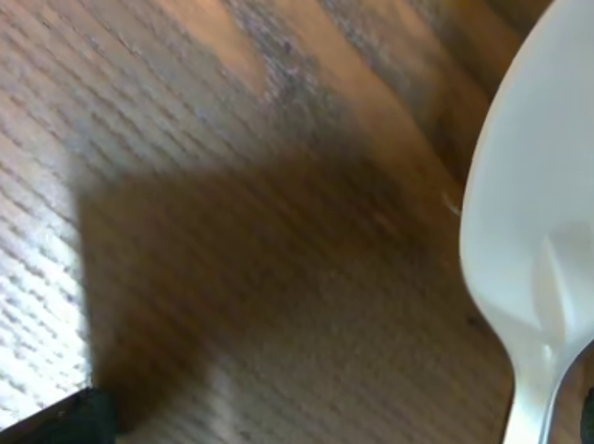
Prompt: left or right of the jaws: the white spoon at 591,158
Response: That's right.

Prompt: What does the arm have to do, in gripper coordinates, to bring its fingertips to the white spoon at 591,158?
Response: Go 4.0 cm to the right, 4.9 cm up and 0.6 cm forward.

